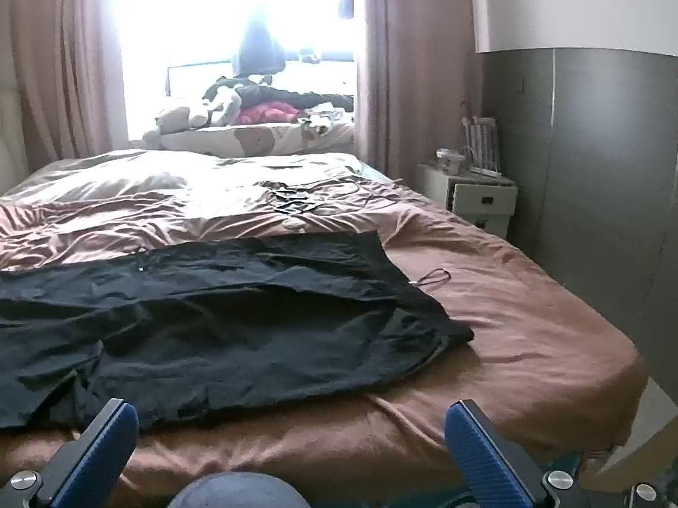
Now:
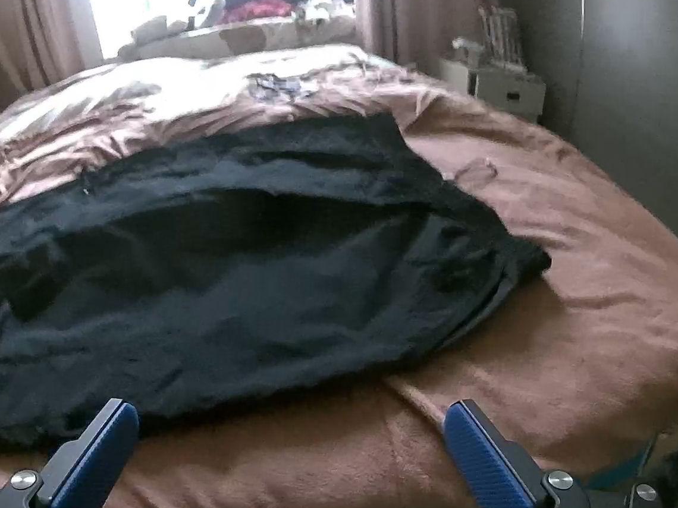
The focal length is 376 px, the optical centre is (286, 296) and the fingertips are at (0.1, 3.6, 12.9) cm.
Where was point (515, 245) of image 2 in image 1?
[449, 326]
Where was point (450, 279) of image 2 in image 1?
[406, 345]
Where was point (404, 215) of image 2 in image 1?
[381, 308]
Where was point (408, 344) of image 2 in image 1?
[378, 377]
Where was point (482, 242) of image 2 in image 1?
[427, 324]
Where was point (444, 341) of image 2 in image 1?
[400, 376]
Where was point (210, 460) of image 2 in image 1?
[236, 442]
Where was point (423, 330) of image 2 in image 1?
[388, 371]
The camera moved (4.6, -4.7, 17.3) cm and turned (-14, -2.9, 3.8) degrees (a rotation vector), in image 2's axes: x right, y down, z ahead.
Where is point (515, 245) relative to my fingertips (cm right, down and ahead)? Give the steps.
Same point in image 1: (449, 326)
Lens distortion: too large to triangulate
Depth by eye: about 28.6 cm
Right of the camera: about 20.3 cm
Down from the camera: about -4.6 cm
Offset = (right, down, depth) - fingertips = (20.3, -4.6, 28.6) - (0.1, 3.6, 12.9) = (20.2, -8.2, 15.7) cm
Would the fingertips close on that exact spot? no
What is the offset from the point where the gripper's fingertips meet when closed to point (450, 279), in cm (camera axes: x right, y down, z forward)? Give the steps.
Same point in image 1: (406, 345)
Lens distortion: too large to triangulate
Depth by eye: about 26.6 cm
Right of the camera: about 12.5 cm
Down from the camera: about -1.3 cm
Offset = (right, down, depth) - fingertips = (12.5, -1.3, 26.6) - (0.1, 3.6, 12.9) = (12.4, -4.9, 13.7) cm
Would the fingertips close on that exact spot? no
